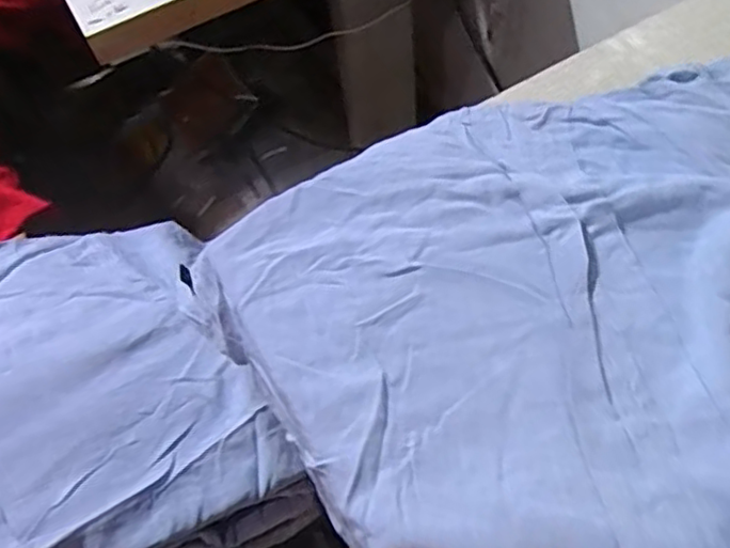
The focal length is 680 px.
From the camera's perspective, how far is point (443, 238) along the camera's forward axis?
451 millimetres

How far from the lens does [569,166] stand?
46.9 cm

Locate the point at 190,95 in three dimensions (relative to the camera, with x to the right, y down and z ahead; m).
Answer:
(-0.405, -0.417, 1.551)

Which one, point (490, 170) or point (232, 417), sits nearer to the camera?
point (490, 170)

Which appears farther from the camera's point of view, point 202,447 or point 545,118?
point 202,447

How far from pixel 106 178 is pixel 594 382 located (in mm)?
1343

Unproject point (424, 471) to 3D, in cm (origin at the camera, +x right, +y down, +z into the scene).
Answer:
(3.1, 10.0, 37.4)

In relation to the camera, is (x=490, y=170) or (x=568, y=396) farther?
(x=490, y=170)

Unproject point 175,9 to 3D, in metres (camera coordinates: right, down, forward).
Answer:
(-0.188, -0.264, 0.652)

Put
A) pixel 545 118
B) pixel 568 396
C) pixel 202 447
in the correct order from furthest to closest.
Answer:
pixel 202 447
pixel 545 118
pixel 568 396

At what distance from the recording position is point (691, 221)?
1.395 ft

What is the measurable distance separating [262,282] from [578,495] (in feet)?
0.725

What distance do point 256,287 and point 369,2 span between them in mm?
587

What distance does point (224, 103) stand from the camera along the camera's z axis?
152.2cm

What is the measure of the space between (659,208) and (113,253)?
19.06 inches

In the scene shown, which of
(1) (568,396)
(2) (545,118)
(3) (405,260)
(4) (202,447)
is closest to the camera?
(1) (568,396)

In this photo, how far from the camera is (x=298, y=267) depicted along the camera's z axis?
1.476 feet

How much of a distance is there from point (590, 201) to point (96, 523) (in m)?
0.388

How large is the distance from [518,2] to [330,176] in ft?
1.848

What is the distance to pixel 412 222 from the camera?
46.2 centimetres

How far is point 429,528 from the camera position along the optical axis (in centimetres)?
35.3

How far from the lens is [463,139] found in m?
0.491

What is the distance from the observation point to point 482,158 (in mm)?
475
